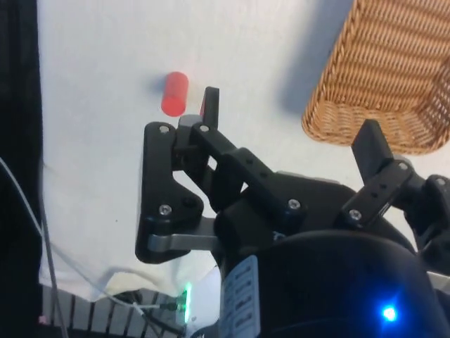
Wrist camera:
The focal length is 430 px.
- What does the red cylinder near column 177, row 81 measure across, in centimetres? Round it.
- 3 cm.
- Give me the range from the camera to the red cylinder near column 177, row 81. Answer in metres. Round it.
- 0.52 m.
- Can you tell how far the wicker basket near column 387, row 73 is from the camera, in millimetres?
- 527 mm.
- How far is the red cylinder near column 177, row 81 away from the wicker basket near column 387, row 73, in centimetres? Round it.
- 26 cm.
